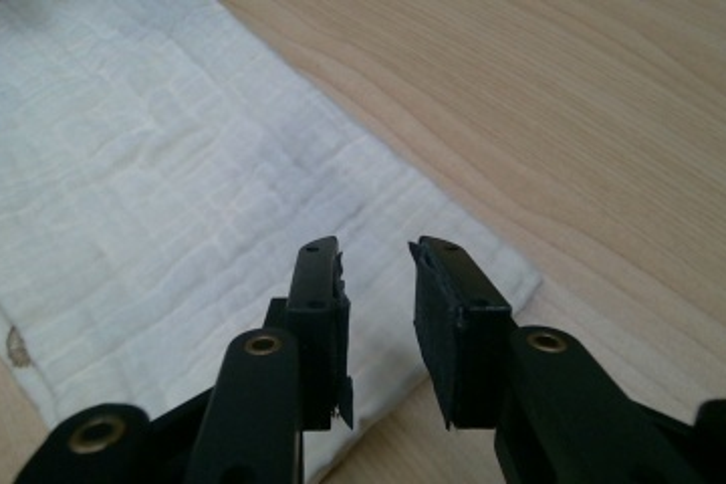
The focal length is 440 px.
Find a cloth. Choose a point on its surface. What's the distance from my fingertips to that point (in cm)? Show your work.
Where the fingertips would meet: at (374, 267), depth ≈ 11.2 cm
Cloth: at (138, 162), depth ≈ 17.8 cm
Ahead = object depth - fingertip depth = 17.8 - 11.2 = 6.6 cm
Right of the fingertips ≈ -9.1 cm
Down from the fingertips ≈ -3.9 cm
Distance = √(ahead² + right² + down²) = √(6.6² + (-9.1)² + (-3.9)²) = 11.9 cm
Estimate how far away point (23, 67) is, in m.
0.21
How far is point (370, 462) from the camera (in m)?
0.12
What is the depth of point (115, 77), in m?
0.20
